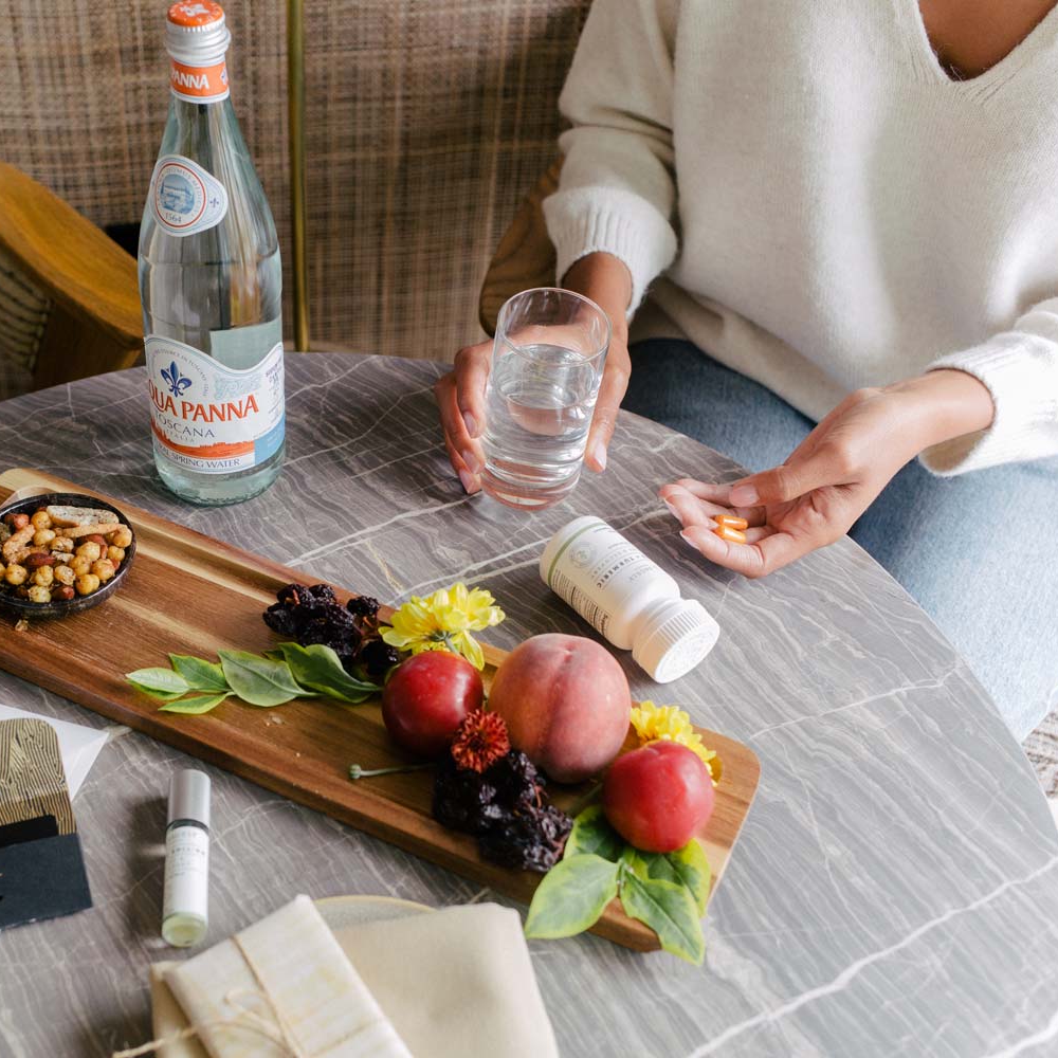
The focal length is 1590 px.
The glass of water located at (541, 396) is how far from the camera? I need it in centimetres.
84.4 centimetres.
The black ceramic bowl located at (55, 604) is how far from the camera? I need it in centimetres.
73.6 centimetres.
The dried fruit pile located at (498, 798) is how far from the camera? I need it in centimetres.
64.8 centimetres.
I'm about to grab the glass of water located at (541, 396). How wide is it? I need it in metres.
0.055 metres.
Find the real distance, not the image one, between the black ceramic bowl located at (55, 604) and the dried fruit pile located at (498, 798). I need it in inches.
8.9 inches.
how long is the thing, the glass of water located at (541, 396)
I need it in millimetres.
115 millimetres.
